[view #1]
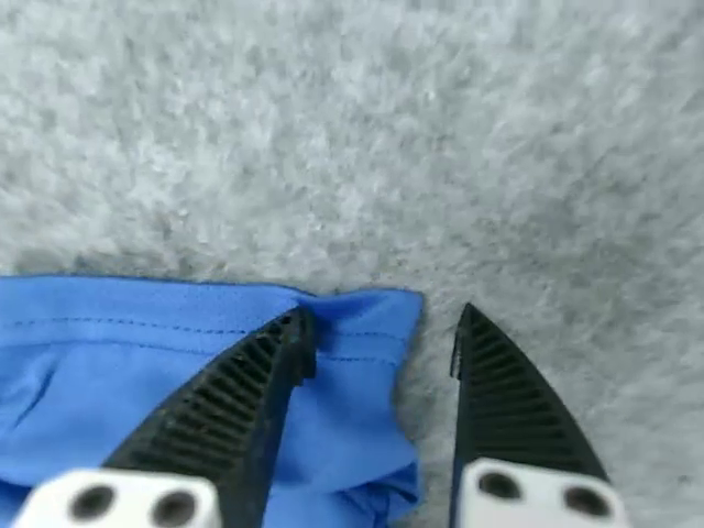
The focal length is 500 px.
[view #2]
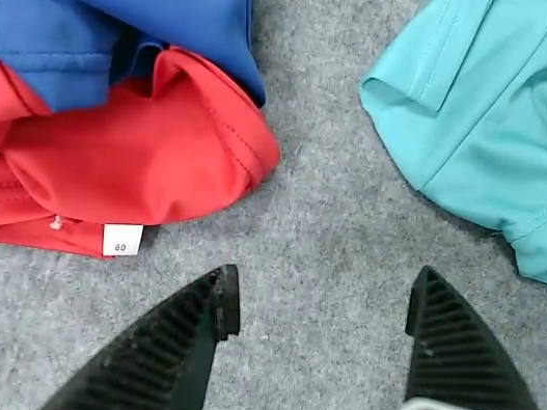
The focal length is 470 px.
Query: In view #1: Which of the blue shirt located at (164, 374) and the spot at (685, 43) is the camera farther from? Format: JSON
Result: {"estimate": "blue shirt located at (164, 374)"}
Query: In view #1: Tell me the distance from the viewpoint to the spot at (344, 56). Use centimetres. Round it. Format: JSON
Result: {"estimate_cm": 10}
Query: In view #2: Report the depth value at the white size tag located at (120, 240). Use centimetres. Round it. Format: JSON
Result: {"estimate_cm": 20}
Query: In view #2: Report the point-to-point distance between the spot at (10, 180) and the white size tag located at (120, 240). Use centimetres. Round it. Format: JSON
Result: {"estimate_cm": 5}
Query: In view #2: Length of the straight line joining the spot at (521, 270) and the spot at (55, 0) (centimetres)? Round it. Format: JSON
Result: {"estimate_cm": 22}
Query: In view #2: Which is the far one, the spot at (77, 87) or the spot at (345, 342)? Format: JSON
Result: {"estimate": "spot at (345, 342)"}
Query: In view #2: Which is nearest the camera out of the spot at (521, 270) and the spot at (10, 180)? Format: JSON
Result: {"estimate": "spot at (10, 180)"}
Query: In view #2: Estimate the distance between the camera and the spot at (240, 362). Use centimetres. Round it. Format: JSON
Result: {"estimate_cm": 22}
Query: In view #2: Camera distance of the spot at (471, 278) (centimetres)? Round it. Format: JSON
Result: {"estimate_cm": 23}
